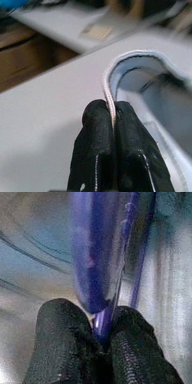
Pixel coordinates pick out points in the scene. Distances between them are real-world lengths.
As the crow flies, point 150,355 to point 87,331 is 15 millimeters.
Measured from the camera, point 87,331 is 76 millimeters away.
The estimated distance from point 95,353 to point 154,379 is 14 millimeters.
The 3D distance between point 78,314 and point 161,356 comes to 21 millimeters.
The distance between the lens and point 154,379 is 65 millimeters.
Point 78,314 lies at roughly 79 millimeters from the camera.
